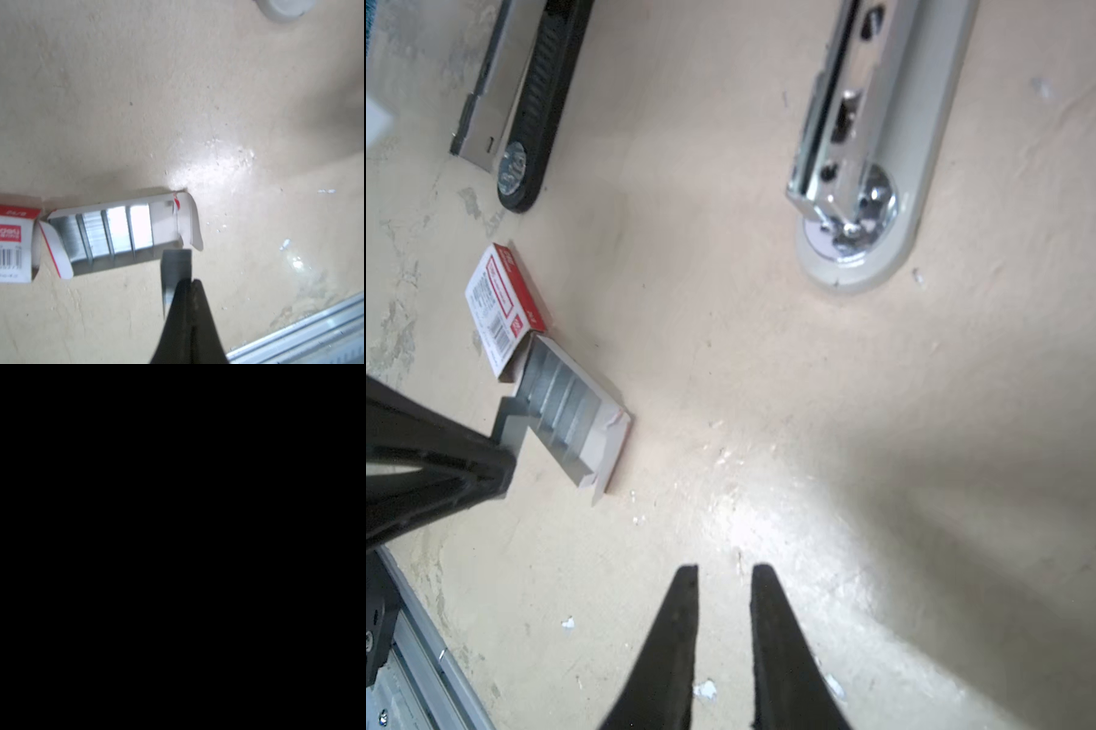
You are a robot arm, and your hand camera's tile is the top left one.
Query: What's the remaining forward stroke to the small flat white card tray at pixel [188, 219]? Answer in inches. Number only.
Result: 1.8
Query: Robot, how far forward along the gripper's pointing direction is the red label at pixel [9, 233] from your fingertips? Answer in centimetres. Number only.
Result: 1.8
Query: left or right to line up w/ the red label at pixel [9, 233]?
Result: left
